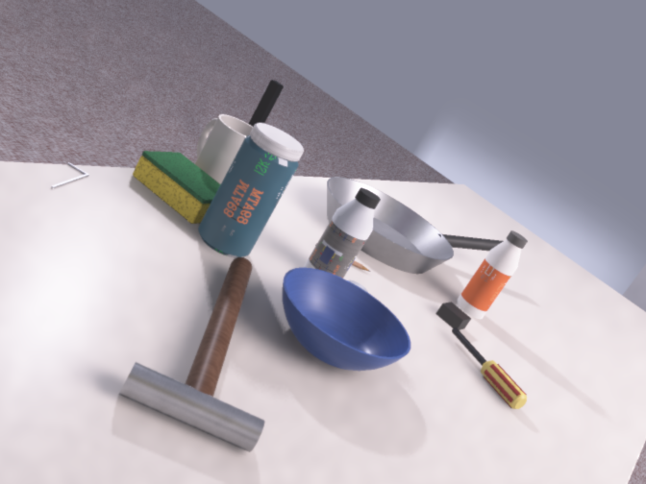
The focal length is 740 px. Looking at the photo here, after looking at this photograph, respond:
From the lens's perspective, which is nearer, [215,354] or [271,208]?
[215,354]

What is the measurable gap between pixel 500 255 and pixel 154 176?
0.514 m

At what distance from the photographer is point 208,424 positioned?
56.8 cm

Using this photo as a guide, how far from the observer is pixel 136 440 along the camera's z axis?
21.13 inches

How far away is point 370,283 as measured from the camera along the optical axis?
102.9 centimetres

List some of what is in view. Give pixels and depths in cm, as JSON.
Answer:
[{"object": "jar", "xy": [250, 190], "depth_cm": 83.6}, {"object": "bottle", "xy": [345, 234], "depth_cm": 91.4}, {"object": "bowl", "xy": [341, 321], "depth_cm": 84.8}]

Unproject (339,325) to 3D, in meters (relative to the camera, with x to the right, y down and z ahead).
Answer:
(0.019, 0.095, 0.845)

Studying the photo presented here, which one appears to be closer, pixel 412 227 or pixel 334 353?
pixel 334 353

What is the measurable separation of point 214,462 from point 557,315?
96.6 cm

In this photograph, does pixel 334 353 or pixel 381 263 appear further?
pixel 381 263

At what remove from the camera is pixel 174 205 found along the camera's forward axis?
2.985 feet

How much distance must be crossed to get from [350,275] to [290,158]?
0.244m

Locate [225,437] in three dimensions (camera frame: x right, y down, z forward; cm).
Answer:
(-7.5, 15.1, 57.3)

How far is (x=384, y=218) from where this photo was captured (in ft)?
4.279

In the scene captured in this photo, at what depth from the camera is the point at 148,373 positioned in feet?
1.856

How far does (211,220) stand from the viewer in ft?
2.829

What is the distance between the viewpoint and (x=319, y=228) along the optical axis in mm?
1121

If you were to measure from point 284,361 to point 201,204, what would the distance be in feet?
0.829
